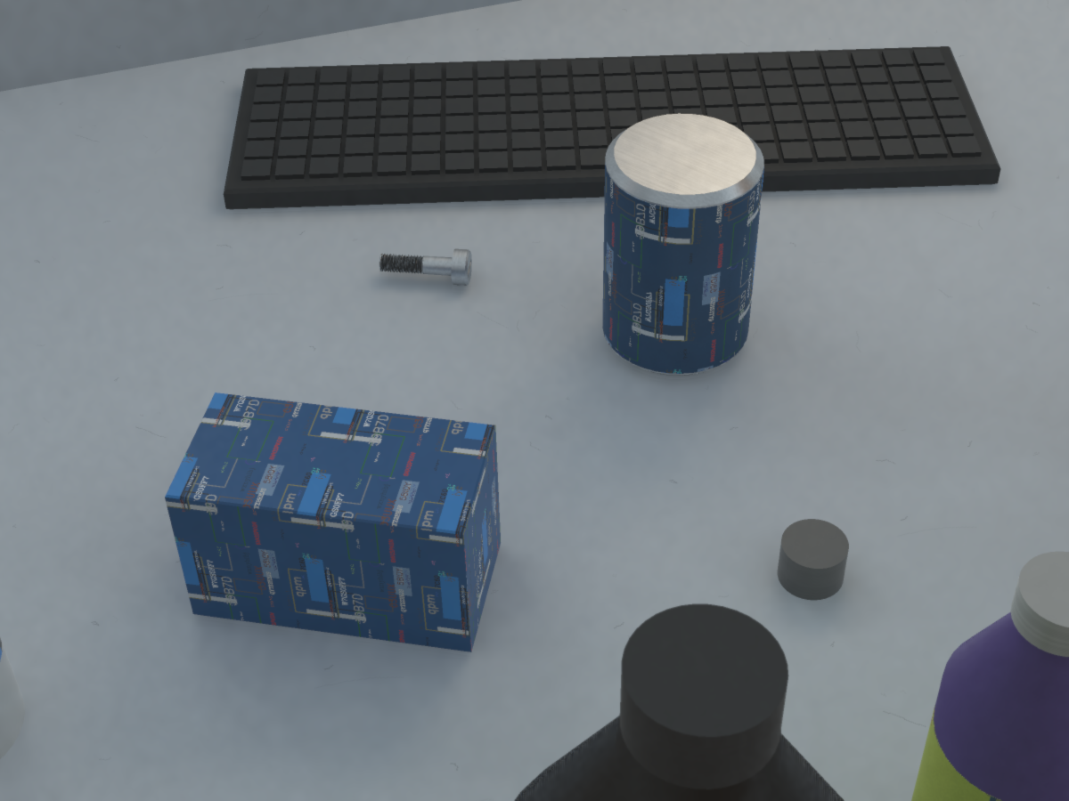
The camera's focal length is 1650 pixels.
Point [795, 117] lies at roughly 954 millimeters from the camera.
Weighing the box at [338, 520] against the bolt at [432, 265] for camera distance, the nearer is the box.
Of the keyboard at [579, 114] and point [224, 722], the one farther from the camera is the keyboard at [579, 114].
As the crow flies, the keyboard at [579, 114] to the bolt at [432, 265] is 157 millimeters.
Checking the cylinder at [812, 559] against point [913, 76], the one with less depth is the cylinder at [812, 559].
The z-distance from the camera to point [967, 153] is 926 millimeters.
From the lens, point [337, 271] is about 883 millimeters away.
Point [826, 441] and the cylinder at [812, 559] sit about 96 millimeters from each other.
